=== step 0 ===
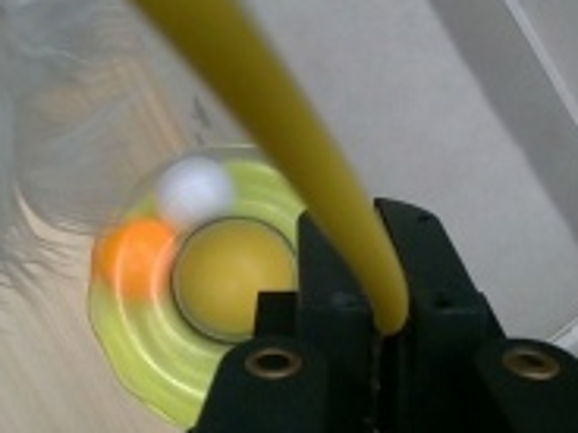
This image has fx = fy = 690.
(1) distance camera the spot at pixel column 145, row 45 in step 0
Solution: 453 mm
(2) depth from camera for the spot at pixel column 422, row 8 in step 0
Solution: 503 mm
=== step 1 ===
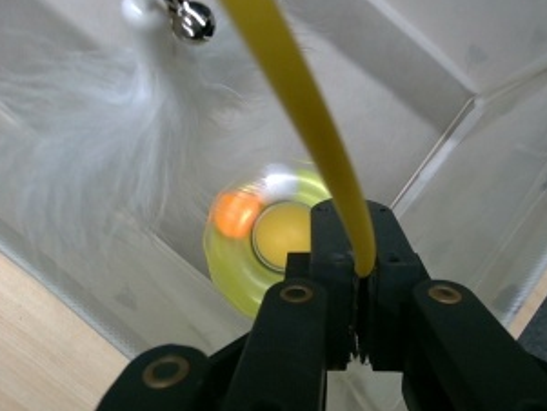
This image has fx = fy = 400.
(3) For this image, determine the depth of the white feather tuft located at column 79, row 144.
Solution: 325 mm
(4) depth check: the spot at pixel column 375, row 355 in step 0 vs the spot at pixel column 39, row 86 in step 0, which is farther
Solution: the spot at pixel column 39, row 86 in step 0
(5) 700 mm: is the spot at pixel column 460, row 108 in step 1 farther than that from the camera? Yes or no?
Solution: no
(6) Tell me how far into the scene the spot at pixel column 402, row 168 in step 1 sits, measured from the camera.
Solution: 325 mm
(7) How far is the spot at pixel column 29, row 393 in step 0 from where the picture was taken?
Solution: 422 mm
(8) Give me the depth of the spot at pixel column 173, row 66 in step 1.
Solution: 320 mm
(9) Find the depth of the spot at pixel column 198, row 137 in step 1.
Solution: 322 mm
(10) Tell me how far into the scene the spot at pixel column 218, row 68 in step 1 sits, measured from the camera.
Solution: 321 mm
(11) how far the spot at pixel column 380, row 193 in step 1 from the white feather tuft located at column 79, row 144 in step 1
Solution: 244 mm
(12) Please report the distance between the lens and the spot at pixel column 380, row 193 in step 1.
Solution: 323 mm
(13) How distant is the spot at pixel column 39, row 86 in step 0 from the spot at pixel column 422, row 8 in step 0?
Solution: 276 mm
